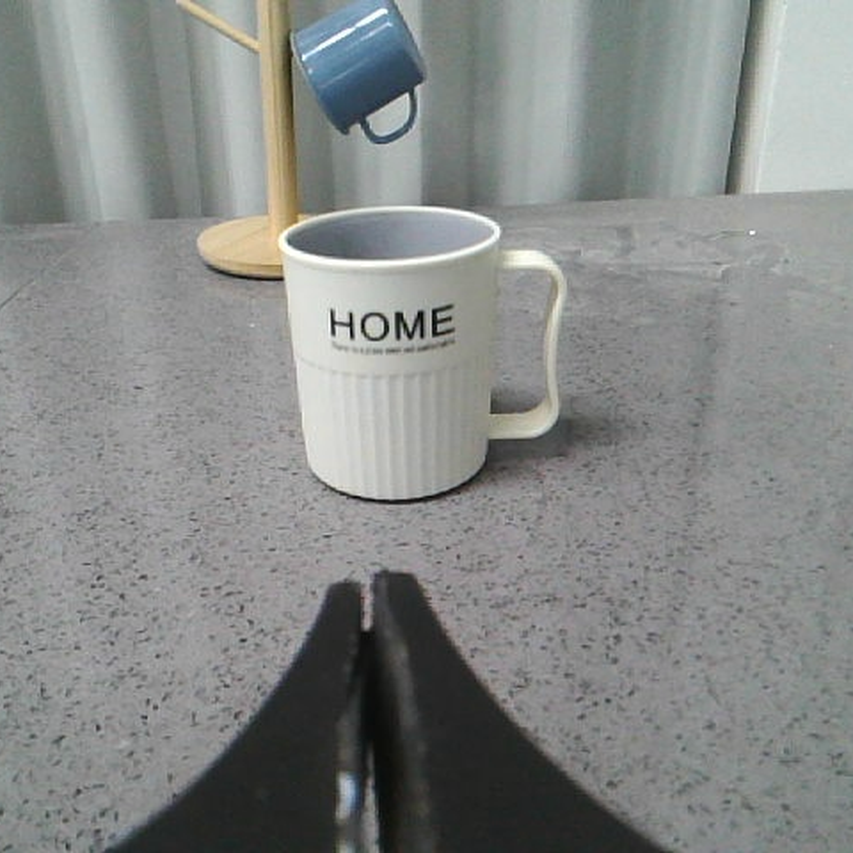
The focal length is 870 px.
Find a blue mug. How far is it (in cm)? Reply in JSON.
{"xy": [358, 57], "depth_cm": 56.7}
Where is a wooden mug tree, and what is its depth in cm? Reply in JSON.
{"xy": [239, 247], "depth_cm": 62.3}
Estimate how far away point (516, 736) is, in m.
0.076
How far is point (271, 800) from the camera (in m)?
0.067
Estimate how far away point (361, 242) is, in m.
0.364
